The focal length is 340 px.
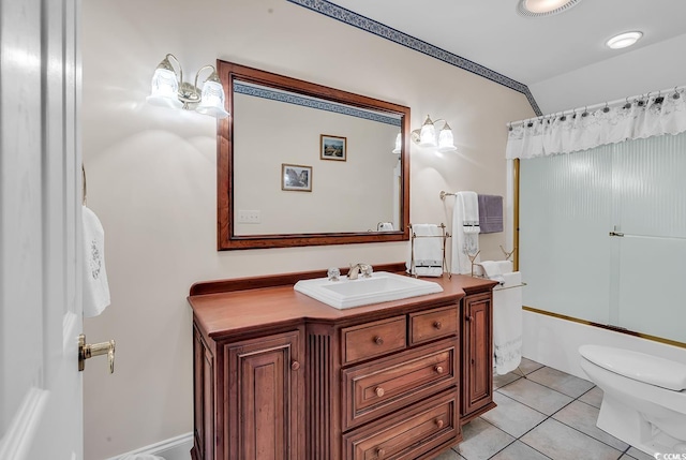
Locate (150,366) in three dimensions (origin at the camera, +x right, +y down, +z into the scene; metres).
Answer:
(-0.87, 0.62, 1.53)

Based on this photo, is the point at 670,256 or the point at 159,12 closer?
the point at 159,12

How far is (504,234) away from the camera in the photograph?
304 centimetres

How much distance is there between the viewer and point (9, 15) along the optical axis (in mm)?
266

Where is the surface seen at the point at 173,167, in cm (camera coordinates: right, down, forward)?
(-79, -29, 156)

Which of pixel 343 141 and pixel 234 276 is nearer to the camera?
pixel 234 276

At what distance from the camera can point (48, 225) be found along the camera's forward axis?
1.33 ft

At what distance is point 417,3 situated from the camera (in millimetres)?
1962

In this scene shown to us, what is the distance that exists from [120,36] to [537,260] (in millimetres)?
3278

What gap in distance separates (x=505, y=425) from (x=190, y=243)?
2.09 meters

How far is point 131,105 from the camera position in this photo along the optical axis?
4.80 ft

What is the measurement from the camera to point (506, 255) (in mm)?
3002

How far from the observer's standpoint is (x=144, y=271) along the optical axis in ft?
4.95

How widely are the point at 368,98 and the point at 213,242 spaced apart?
128 cm

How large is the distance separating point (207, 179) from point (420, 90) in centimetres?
159

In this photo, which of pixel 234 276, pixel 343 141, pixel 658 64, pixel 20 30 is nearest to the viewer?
pixel 20 30

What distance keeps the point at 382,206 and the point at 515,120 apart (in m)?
1.77

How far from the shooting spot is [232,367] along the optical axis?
1210 mm

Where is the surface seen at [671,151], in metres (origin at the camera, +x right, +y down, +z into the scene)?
(2.21, -0.53, 2.27)

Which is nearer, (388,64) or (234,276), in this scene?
(234,276)

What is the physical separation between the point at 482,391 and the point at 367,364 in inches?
39.8

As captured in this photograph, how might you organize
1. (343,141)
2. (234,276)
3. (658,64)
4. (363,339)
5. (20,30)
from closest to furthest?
(20,30) → (363,339) → (234,276) → (343,141) → (658,64)

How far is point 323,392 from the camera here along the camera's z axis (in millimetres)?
1368
